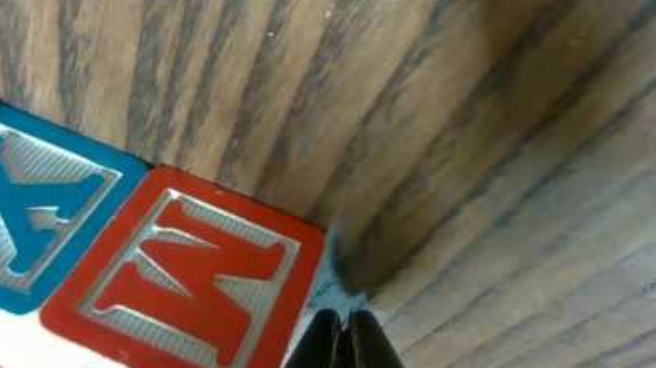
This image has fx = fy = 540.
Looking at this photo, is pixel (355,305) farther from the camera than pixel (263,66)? Yes.
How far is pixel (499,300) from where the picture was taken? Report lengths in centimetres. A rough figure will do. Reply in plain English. It's 9 cm away.
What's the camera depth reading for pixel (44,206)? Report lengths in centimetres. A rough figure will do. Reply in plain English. 8 cm or so.
